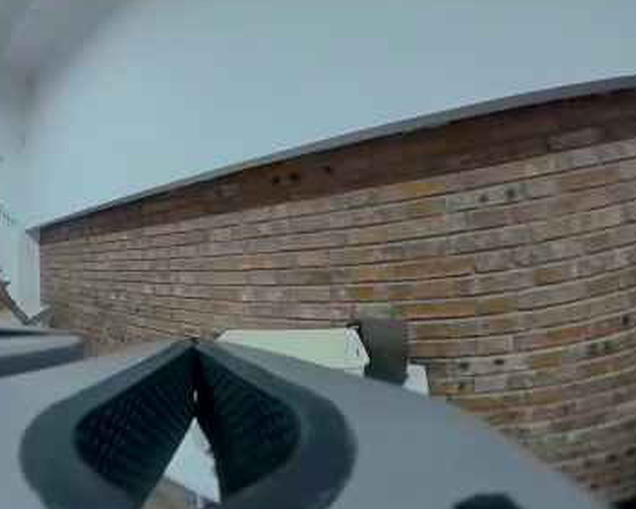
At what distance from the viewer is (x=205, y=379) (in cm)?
9.7

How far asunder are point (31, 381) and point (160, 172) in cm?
107.1

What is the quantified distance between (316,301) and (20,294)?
2.301 meters

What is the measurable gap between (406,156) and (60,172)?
72.53 inches

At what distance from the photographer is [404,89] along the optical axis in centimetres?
69.3

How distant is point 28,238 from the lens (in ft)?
4.509

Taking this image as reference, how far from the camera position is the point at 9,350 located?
0.064m

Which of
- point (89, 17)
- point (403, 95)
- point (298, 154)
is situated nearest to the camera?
point (403, 95)

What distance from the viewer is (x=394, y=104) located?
704 mm

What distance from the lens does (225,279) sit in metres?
1.011

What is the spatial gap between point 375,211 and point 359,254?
140mm

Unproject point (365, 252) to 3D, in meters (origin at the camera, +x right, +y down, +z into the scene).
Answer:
(0.144, -0.005, 0.885)

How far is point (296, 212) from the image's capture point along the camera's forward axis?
3.059ft

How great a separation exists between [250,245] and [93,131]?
43.56 inches

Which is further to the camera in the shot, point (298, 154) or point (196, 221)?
point (196, 221)

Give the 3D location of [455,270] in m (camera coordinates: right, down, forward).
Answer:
(0.396, 0.052, 0.822)

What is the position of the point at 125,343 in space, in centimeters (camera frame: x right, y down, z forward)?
(-94.9, 51.1, 117.4)

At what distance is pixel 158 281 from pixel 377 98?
112.2 centimetres

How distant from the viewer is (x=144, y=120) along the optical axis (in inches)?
36.00

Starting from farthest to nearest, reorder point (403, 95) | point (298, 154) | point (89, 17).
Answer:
point (89, 17) → point (298, 154) → point (403, 95)

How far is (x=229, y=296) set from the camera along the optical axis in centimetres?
101.0

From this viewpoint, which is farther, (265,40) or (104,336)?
(104,336)
